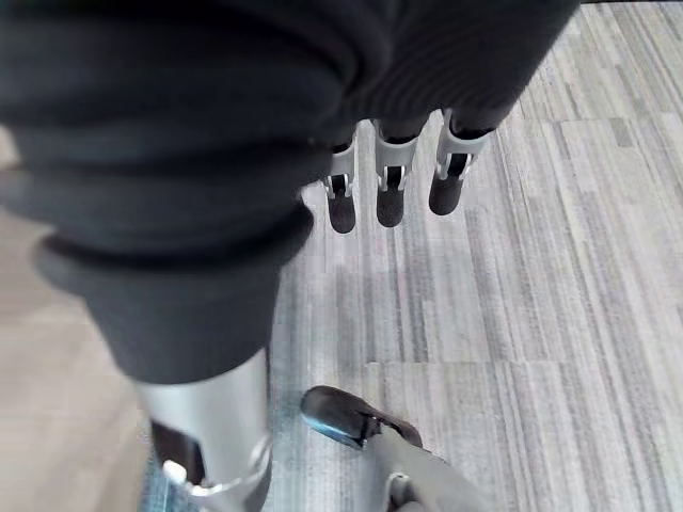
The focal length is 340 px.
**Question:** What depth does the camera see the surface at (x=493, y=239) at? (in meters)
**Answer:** Around 0.637 m.

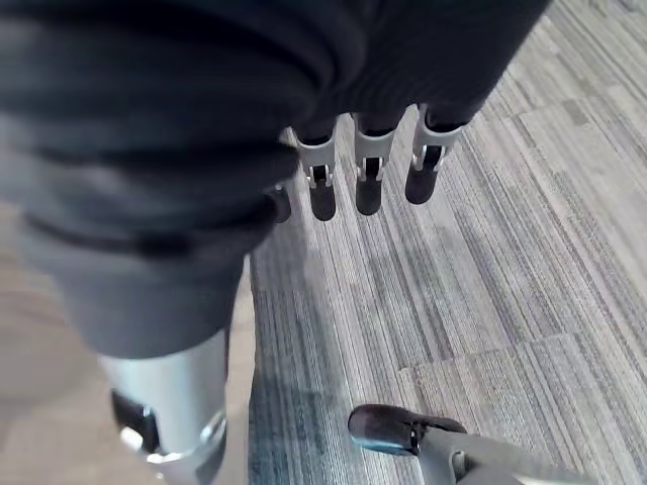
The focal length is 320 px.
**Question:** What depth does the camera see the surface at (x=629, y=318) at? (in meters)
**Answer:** Around 0.530 m.

